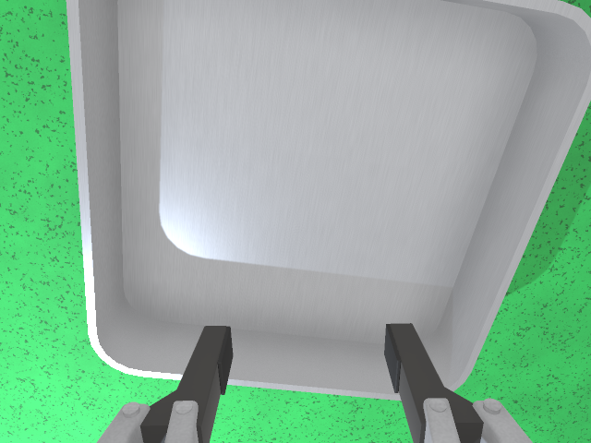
In this picture, the spot at (60,225) is left of the gripper or right?
left
What distance is the bin at (314,176) from the robot's fingertips in cm? No need to be exact.
15
how much sideways and how much vertical for the gripper to target the spot at (50,150)
Use cm. No need to be exact. Count left and up as positive.
17, 4
For the next grasp on the spot at (274,53), shift left or shift right?
left
In the hand cam, gripper up or down to aim squarely at the spot at (274,53)?
up
How much distance separates the camera from the spot at (274,53) in cm? No need to be exact.
26
what is distance of the spot at (60,225) to the camera
Use cm. No need to be exact.
31
